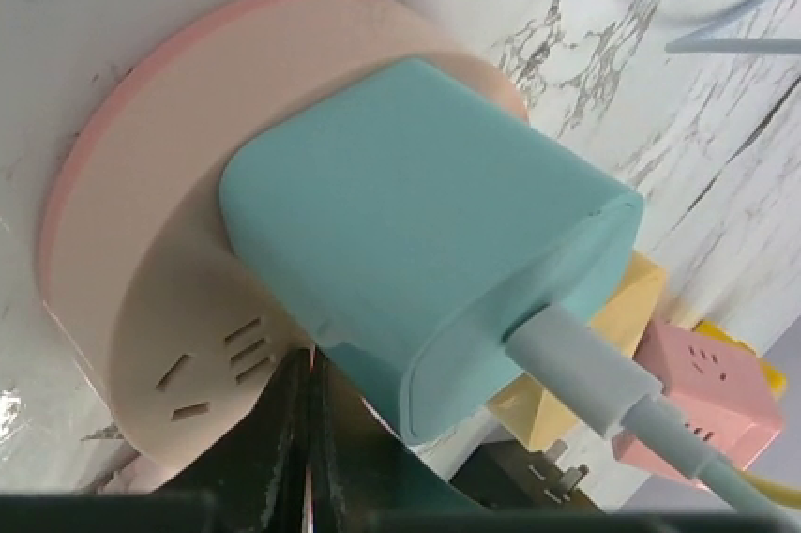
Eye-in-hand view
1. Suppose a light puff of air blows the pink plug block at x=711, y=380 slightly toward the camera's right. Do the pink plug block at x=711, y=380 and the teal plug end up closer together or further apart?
Further apart.
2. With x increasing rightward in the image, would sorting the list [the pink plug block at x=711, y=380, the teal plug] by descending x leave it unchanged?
Yes.
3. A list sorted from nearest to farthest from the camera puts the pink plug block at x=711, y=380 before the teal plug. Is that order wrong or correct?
Wrong.
